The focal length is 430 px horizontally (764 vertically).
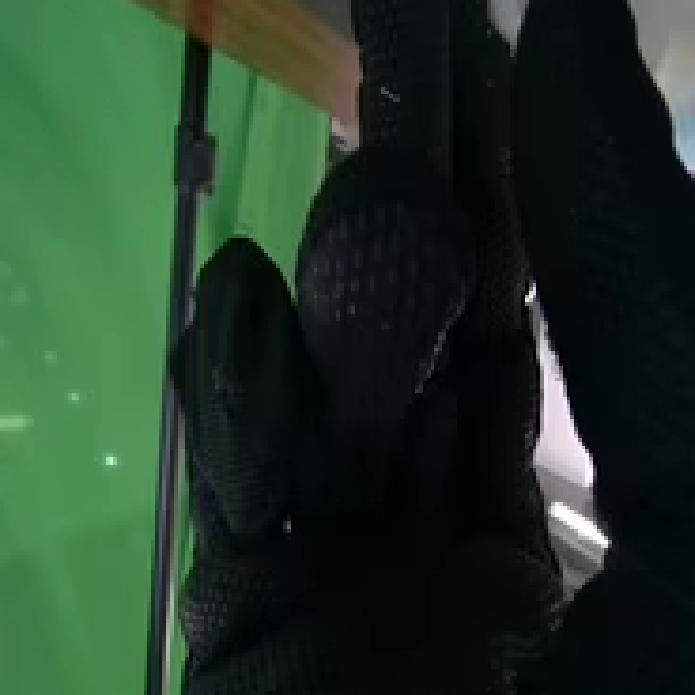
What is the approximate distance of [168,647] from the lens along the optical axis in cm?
38.0

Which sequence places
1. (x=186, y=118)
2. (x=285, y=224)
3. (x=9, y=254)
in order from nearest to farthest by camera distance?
1. (x=186, y=118)
2. (x=9, y=254)
3. (x=285, y=224)

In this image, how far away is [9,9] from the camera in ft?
2.709

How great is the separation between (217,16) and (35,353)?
87.2 centimetres

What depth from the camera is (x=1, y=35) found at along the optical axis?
825mm

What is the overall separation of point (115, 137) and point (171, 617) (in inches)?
31.71

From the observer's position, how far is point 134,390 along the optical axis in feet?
3.428

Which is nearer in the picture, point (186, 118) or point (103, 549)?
point (186, 118)

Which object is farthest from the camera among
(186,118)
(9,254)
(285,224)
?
(285,224)

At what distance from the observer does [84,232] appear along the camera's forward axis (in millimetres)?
952

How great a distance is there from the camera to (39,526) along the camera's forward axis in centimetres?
95.3

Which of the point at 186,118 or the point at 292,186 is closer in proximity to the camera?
the point at 186,118

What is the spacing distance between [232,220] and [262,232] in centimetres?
9.3

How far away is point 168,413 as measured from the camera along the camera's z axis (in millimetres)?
364

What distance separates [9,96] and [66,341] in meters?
0.306

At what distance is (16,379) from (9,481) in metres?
0.128

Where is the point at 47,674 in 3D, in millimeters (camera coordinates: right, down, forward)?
(-697, 427, 981)

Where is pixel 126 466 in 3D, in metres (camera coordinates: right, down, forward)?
(-0.548, 0.166, 1.049)

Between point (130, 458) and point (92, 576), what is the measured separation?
174 millimetres

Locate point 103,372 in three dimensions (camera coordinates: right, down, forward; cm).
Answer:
(-58.1, 3.3, 100.2)

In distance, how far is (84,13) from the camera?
0.894 meters

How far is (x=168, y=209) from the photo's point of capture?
104.9 centimetres
